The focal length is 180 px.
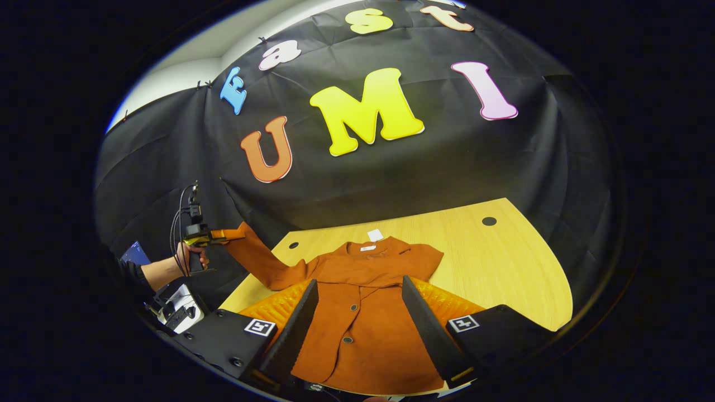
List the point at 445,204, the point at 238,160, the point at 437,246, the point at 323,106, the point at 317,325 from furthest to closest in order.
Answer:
the point at 238,160, the point at 445,204, the point at 323,106, the point at 437,246, the point at 317,325

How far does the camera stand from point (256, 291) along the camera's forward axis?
21.55 inches

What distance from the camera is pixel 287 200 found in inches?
32.61

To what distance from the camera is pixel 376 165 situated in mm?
654

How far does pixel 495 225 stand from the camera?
48.7 cm

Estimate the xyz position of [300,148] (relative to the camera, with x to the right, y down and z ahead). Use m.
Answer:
(-0.250, -0.279, 0.699)

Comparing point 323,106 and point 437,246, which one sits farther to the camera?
point 323,106

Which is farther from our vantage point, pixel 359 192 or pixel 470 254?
pixel 359 192

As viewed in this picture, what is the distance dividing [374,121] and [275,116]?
447 mm

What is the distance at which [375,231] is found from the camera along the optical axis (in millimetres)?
727

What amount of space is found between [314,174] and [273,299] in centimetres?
68.8

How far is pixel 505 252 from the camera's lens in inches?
14.42

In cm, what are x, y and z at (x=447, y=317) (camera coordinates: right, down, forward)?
(5.1, 7.4, 7.6)

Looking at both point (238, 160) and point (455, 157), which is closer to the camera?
point (455, 157)

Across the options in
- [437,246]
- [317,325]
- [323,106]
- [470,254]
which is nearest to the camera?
[317,325]

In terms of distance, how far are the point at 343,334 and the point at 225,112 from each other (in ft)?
4.002

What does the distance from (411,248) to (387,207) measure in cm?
25.4

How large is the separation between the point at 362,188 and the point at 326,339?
60.7cm

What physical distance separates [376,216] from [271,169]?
1.826 feet

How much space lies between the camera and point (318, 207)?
0.821m

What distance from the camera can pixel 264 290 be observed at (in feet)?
1.791

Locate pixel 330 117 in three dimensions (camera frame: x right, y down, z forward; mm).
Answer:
(-109, -388, 610)

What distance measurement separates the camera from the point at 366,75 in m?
0.499
